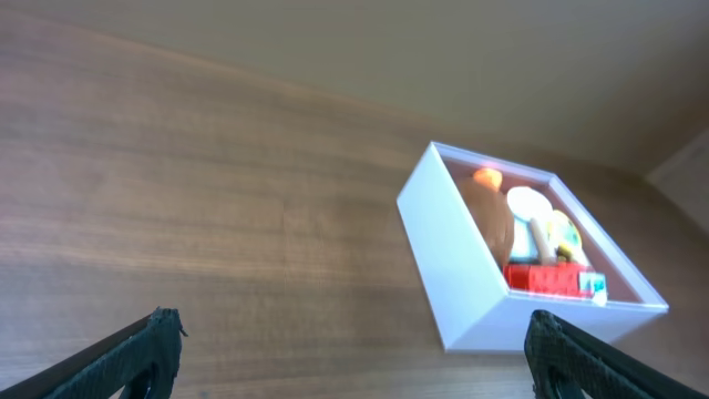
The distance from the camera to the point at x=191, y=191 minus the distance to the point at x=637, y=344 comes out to -7.9 cm.
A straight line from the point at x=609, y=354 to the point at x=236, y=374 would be 23.2 cm long.
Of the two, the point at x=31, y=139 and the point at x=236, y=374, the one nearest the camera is the point at x=236, y=374.
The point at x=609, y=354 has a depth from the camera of 6.8 cm.
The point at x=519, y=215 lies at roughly 38.6 cm from the camera.
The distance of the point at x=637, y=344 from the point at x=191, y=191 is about 52.8 cm.
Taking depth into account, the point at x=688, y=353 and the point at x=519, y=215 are 30.3 cm apart.
